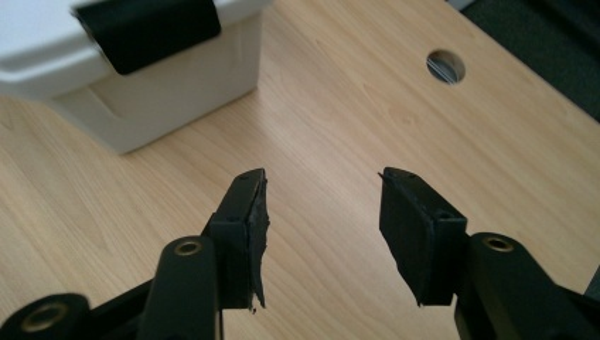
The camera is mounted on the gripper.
Q: How much deeper does the spot at pixel (408, 214) sit in the image than the spot at pixel (495, 282)?
A: ~1.0 inches
Q: So how far away from us is the spot at pixel (457, 121) in this picture?
A: ~13.0 inches
Q: What distance separates the spot at pixel (229, 159) from the camera?
A: ~11.3 inches
Q: Need depth of the spot at pixel (309, 170) from the camera.
A: ~11.5 inches
